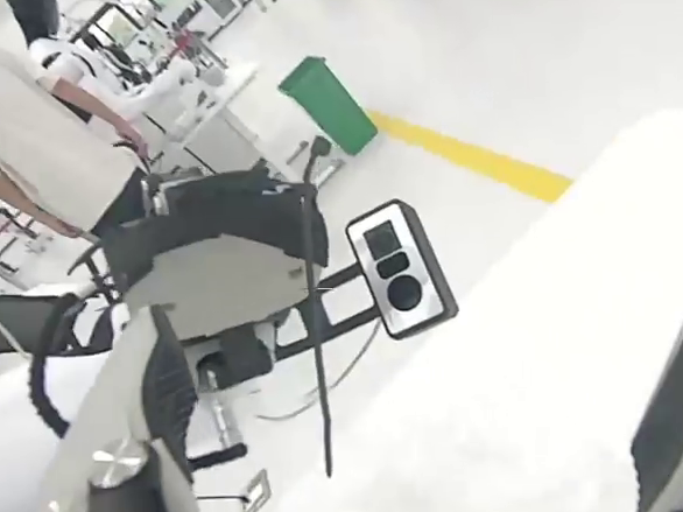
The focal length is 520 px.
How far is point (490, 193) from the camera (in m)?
1.77
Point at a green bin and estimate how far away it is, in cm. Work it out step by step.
Location: (309, 86)
Opposite edges: (296, 68), (369, 141)
Apparent size = √((369 - 296)² + (141 - 68)²) = 103 px
Actual size ≈ 48.6 cm
Distance from the camera = focal length × actual size / apparent size = 520 × 48.6 / 103 = 245.4 cm
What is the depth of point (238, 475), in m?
1.70
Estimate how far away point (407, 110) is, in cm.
264.2
